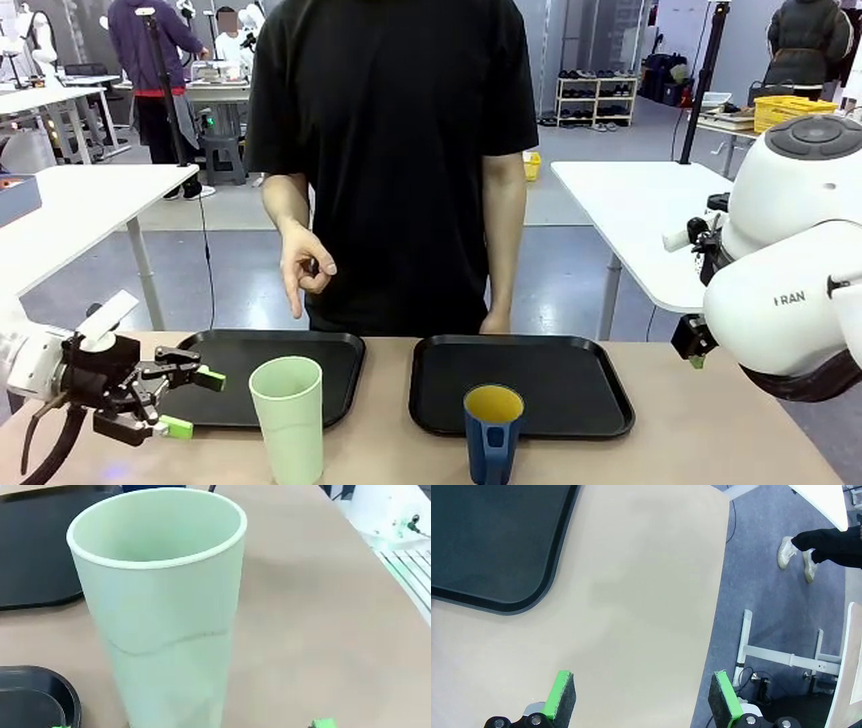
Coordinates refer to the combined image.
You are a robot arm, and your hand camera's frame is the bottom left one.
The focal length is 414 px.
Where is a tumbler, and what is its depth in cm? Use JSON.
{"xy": [164, 635], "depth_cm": 18.4}
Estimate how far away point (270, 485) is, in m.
0.655
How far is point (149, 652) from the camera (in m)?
0.191
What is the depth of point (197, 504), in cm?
22.6
